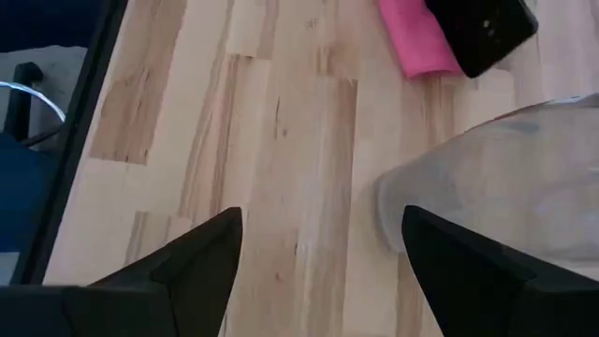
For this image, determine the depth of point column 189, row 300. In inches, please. Depth: 2.5 in.
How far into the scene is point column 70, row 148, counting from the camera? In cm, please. Roughly 25.0 cm.
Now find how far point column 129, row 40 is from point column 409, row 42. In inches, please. The distance is about 10.7 in.
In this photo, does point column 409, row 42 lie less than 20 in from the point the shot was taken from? Yes
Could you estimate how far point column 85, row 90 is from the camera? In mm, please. It's 262 mm away.
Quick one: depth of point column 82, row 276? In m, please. 0.227 m or so.
